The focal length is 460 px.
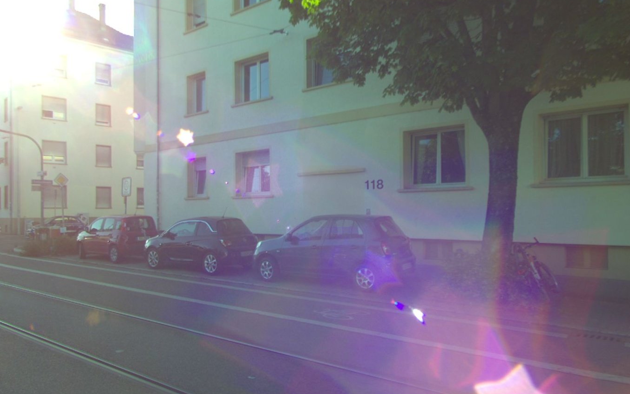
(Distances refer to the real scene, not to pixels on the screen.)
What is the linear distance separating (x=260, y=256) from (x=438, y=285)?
411 centimetres

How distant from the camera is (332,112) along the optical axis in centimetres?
1378

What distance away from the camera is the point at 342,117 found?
44.4ft

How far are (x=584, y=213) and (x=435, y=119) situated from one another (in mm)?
3789

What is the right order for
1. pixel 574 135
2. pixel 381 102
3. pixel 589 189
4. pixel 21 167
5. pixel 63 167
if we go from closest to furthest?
pixel 589 189
pixel 574 135
pixel 381 102
pixel 21 167
pixel 63 167

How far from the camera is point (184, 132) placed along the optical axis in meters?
17.6

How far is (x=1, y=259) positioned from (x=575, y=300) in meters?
17.2

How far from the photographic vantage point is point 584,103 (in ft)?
34.0

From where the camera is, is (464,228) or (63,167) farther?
(63,167)

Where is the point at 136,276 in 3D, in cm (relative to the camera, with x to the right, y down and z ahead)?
(-453, 195, 1131)

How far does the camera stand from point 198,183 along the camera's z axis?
17.9 metres

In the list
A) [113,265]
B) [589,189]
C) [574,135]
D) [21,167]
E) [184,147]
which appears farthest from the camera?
[21,167]

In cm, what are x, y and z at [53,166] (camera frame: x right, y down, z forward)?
(-1910, -219, 3207)

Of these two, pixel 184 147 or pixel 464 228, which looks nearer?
pixel 464 228

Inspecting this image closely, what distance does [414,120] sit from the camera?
1239 cm

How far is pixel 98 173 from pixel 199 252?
2672cm

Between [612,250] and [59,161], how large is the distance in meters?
34.0

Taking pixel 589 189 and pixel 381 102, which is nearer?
pixel 589 189

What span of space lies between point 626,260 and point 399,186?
494 centimetres

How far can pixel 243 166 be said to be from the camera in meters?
16.2

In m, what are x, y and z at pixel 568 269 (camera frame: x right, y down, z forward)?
(5.36, 1.50, 10.59)

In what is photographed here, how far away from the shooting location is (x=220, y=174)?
16.4 m

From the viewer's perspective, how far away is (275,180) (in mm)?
14949
